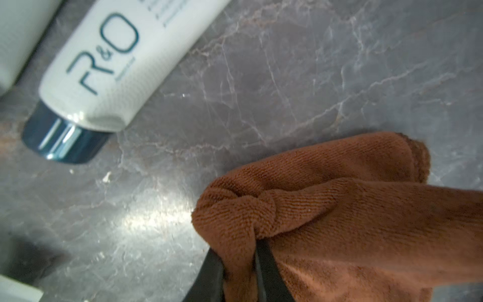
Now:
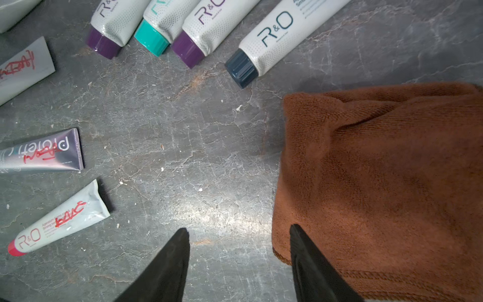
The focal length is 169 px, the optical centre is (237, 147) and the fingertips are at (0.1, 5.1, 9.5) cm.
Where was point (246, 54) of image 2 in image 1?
[55, 114]
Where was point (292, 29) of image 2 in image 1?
[144, 51]
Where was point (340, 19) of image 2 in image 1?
[235, 15]
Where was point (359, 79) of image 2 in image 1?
[275, 111]
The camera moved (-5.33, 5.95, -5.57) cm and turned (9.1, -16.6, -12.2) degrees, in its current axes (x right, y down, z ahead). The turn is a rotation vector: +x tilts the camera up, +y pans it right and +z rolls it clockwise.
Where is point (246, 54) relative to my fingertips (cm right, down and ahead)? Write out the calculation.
Same point in image 1: (55, 114)
Lens distortion: small
Corrected for the turn = (55, 114) rotated by (-9.1, 16.6, 12.2) degrees = (146, 121)
Disparity in x = 146 - 246 = -100 px
Pixels from centre = 146 - 237 = -91 px
Depth = (focal length · move right - pixels from centre · move ahead) / disparity = (169 · (-5.33) - (-91) · (-5.57)) / (-100) = (-900.77 - 506.87) / (-100) = -1407.64 / (-100) = 14.1 cm
Right of the camera ≈ 0.7 cm
Down from the camera ≈ -7.2 cm
Offset = (right, down, depth) - fingertips = (0.7, -7.2, 14.1) - (0.1, 5.1, 9.5) = (0.6, -12.3, 4.6) cm
If I closed now, would that point be between the fingertips? no
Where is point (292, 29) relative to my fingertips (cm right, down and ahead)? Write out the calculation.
Same point in image 1: (144, 51)
Lens distortion: small
Corrected for the turn = (144, 51) rotated by (-9.1, 16.6, 12.2) degrees = (220, 81)
Disparity in x = 220 - 292 = -72 px
Pixels from centre = 220 - 237 = -17 px
Depth = (focal length · move right - pixels from centre · move ahead) / disparity = (169 · (-5.33) - (-17) · (-5.57)) / (-72) = (-900.77 - 94.69) / (-72) = -995.46 / (-72) = 13.8 cm
Right of the camera ≈ 4.5 cm
Down from the camera ≈ -9.0 cm
Offset = (right, down, depth) - fingertips = (4.5, -9.0, 13.8) - (0.1, 5.1, 9.5) = (4.4, -14.1, 4.3) cm
If I closed now, would that point be between the fingertips? no
